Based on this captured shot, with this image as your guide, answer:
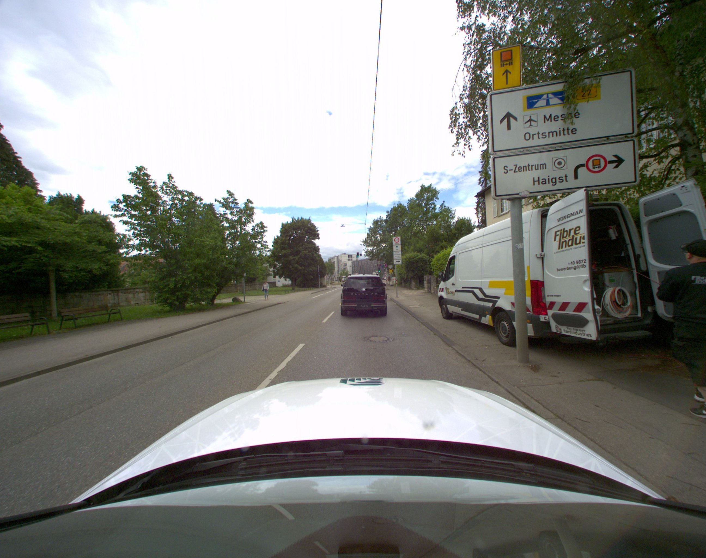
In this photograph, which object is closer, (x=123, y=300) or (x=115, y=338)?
(x=115, y=338)

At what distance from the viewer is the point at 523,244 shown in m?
4.69

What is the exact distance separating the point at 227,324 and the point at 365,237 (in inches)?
1355

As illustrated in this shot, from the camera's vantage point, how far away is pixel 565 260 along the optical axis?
498 cm

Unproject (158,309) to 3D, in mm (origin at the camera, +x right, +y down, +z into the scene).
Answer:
(-12483, 1999, 16564)

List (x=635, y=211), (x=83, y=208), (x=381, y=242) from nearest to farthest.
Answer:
(x=635, y=211) < (x=83, y=208) < (x=381, y=242)

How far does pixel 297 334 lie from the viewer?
7.07m

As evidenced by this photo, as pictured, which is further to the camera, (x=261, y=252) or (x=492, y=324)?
(x=261, y=252)

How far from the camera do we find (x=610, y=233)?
4761 millimetres

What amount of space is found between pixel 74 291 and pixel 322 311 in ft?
49.2

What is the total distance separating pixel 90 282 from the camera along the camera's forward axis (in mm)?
16098

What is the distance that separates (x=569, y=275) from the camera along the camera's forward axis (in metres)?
4.96

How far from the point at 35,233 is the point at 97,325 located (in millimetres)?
4630

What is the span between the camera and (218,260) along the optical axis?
16.2 metres

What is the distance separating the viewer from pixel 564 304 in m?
3.86

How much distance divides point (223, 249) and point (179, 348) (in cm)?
1145

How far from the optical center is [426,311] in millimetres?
10796

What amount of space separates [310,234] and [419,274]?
2049 cm

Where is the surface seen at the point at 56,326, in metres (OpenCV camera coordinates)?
(-12.51, 2.02, 10.95)

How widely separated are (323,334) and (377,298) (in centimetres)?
319

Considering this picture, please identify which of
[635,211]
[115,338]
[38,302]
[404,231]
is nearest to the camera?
[635,211]

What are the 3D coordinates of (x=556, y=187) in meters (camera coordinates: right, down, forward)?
(3.12, -1.40, 4.16)

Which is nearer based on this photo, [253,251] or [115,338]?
[115,338]
